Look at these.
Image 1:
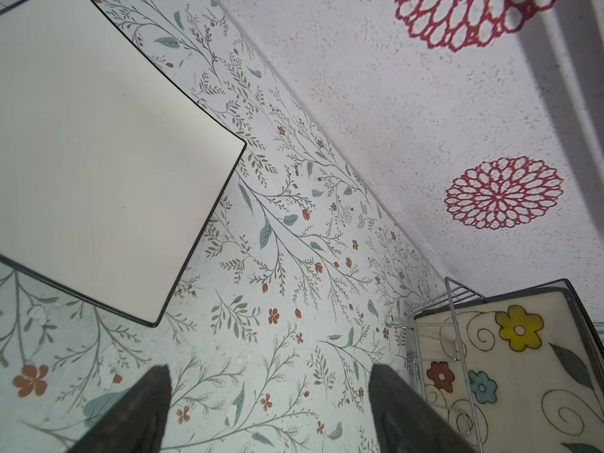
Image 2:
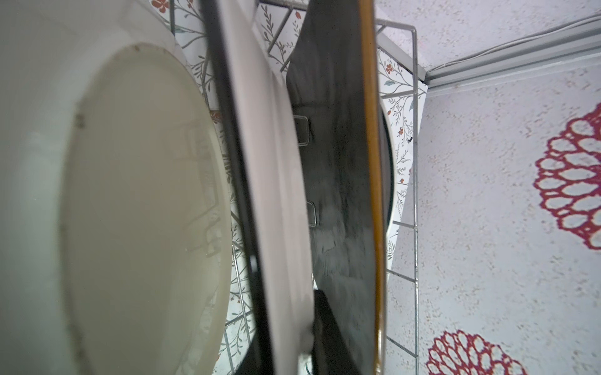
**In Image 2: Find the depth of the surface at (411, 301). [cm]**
About 46.1 centimetres.

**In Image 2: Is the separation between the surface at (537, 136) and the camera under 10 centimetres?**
no

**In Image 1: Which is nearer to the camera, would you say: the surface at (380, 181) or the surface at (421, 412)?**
Should be the surface at (421, 412).

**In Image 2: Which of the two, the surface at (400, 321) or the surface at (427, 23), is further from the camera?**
The surface at (400, 321) lies farther out.

